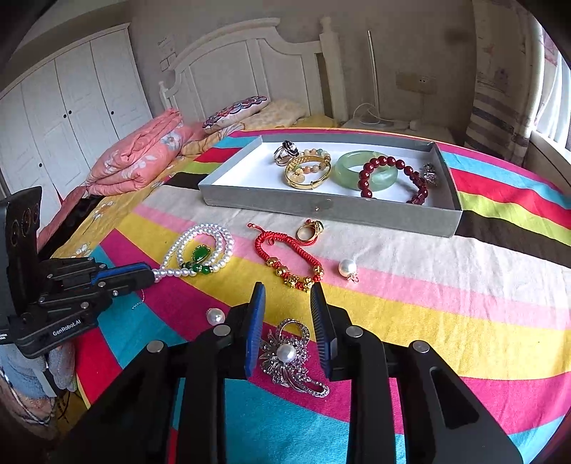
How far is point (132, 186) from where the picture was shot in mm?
895

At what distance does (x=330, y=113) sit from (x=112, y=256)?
1132 mm

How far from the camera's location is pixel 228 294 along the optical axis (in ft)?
0.563

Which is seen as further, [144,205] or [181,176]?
[181,176]

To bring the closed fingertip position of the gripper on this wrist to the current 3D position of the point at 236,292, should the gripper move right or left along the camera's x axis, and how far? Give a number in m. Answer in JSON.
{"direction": "left", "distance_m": 0.043}

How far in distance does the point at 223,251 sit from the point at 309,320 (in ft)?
0.359

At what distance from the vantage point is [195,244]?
22.7 cm

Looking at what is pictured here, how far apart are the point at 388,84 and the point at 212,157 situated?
0.925 m

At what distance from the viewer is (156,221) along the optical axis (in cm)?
28.4

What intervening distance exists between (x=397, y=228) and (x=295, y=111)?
40.69 inches

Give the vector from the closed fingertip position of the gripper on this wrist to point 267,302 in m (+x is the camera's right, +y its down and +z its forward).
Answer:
(-0.016, 0.014, 0.031)

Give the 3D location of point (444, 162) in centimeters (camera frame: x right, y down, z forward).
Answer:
(18.8, -8.8, 20.3)

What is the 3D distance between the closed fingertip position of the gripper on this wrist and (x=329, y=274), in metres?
0.051

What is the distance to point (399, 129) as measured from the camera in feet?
2.502

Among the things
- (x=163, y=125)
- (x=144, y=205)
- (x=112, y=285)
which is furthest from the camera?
(x=163, y=125)

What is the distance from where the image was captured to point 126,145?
82.9 centimetres

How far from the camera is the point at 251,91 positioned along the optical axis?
1.120 metres

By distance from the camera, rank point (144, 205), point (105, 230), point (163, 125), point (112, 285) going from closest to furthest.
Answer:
1. point (112, 285)
2. point (144, 205)
3. point (105, 230)
4. point (163, 125)

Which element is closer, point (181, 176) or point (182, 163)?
point (181, 176)

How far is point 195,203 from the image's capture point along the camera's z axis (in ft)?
0.962

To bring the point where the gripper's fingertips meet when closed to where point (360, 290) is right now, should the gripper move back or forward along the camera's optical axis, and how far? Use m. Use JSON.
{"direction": "forward", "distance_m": 0.023}

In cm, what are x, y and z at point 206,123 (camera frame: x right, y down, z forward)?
(-42.3, -58.5, 99.1)

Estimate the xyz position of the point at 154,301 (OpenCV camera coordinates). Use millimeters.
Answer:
(-128, 64, 178)

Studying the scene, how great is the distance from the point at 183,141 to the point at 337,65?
92.9 centimetres

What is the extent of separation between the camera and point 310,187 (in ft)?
0.828

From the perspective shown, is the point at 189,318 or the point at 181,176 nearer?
the point at 189,318

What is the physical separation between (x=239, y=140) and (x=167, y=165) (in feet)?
2.597
